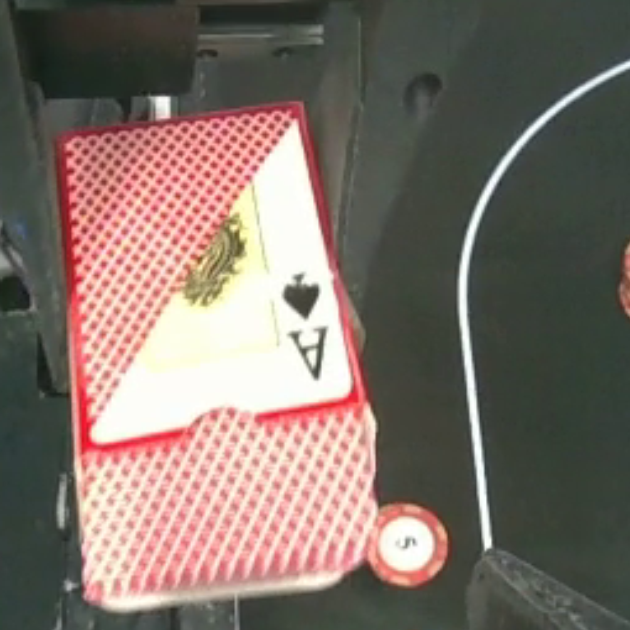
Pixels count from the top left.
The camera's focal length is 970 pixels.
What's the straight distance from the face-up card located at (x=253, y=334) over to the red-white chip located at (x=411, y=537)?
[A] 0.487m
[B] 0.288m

B

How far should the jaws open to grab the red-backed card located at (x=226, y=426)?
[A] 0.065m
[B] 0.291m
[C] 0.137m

A

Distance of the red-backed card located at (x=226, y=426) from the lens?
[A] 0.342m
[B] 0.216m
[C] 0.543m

B

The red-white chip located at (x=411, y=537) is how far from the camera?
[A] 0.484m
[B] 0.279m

A

